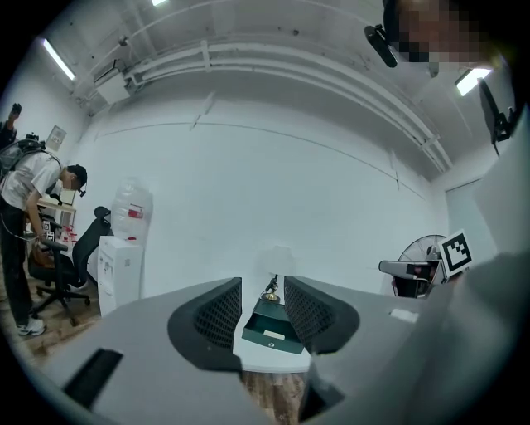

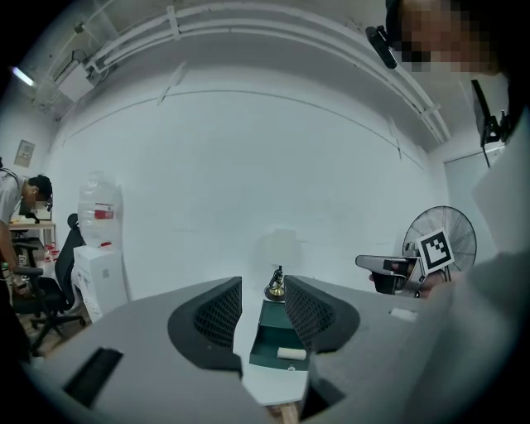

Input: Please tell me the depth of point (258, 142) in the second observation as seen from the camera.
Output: 784 mm.
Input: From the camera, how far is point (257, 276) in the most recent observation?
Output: 718 mm.
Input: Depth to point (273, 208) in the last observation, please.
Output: 756 mm.
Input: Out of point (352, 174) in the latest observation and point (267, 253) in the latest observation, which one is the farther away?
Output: Point (352, 174) in the latest observation.
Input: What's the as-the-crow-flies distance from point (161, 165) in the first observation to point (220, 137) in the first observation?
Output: 685 mm.
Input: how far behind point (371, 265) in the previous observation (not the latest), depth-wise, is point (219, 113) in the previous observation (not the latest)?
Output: 310 mm.
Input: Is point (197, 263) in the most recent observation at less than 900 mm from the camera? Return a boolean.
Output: True
